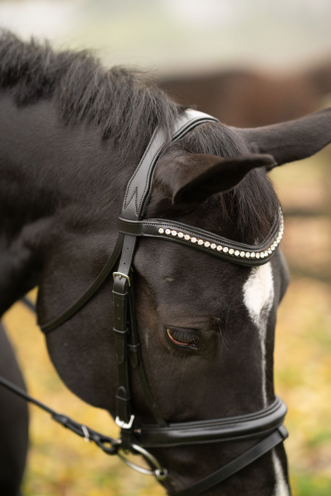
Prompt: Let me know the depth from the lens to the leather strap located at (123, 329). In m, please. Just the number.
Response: 0.803

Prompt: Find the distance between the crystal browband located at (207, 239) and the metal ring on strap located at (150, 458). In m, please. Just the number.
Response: 0.348

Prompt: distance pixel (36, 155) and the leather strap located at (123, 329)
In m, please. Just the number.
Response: 0.265

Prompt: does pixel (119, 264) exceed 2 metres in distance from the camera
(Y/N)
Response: N

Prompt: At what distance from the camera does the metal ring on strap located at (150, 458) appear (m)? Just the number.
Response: 0.880

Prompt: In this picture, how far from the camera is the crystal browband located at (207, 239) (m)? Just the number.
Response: 0.745

